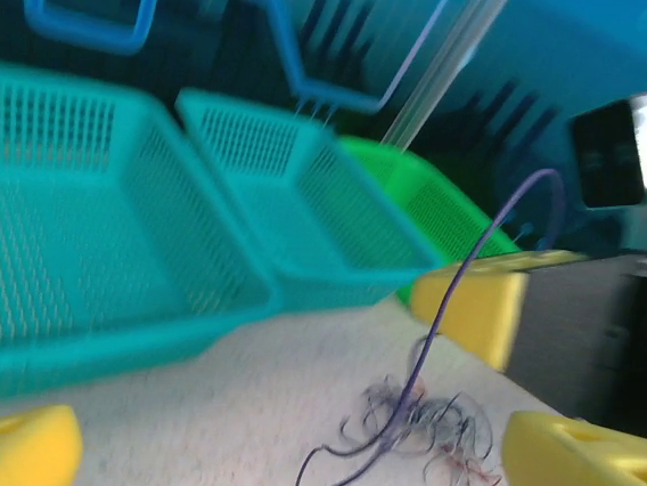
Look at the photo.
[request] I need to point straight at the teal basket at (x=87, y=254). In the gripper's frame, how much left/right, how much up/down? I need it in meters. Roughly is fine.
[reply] left by 0.21 meters, then down by 0.12 meters
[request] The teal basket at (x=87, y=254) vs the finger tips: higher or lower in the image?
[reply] higher
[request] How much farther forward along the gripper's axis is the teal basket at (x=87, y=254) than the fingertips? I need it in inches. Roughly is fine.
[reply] 13 inches
